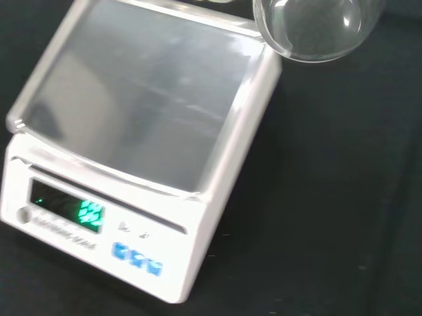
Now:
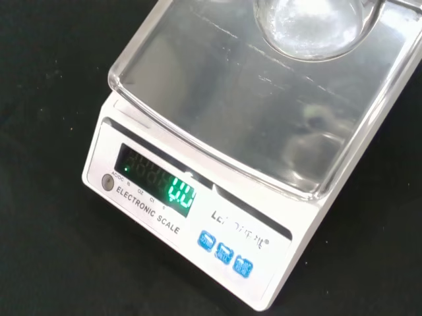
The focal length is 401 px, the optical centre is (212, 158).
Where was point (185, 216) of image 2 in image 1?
[99, 232]
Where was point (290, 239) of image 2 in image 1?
[186, 233]
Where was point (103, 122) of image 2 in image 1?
[10, 161]
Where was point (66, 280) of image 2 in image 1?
out of view
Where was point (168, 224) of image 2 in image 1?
[83, 243]
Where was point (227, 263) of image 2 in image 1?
[140, 266]
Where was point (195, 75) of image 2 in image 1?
[87, 108]
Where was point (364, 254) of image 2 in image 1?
[256, 237]
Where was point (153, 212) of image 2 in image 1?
[69, 235]
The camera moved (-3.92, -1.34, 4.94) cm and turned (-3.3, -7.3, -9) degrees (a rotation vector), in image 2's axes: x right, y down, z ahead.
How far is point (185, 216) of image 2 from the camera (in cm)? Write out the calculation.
Match in image 1: (99, 232)
Lens distortion: small
Corrected for the turn = (99, 232) rotated by (3.3, 7.3, 9) degrees = (145, 193)
Parallax in x = 145 - 185 = -40 px
Pixels from centre = 145 - 212 = -67 px
Depth = (focal length × move right - pixels from centre × move ahead) / parallax = (401 × (-3.92) - (-67) × 4.94) / (-40) = (-1571.92 - (-330.98)) / (-40) = -1240.94 / (-40) = 31.0 cm
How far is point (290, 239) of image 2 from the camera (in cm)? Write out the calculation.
Match in image 1: (186, 233)
Lens distortion: small
Corrected for the turn = (186, 233) rotated by (3.3, 7.3, 9) degrees = (227, 208)
Parallax in x = 227 - 290 = -63 px
Pixels from centre = 227 - 212 = 15 px
Depth = (focal length × move right - pixels from centre × move ahead) / parallax = (401 × (-3.92) - 15 × 4.94) / (-63) = (-1571.92 - 74.1) / (-63) = -1646.02 / (-63) = 26.1 cm
